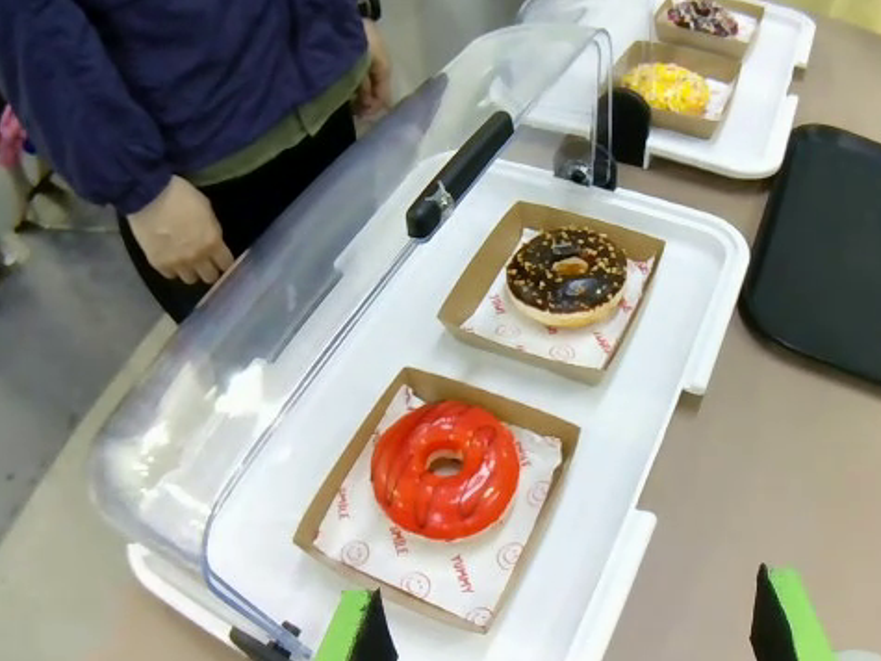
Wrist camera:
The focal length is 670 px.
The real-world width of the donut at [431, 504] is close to 9.1 centimeters.
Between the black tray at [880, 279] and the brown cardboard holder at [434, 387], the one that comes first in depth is the brown cardboard holder.
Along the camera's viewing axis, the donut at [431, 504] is 39.1 centimeters out.
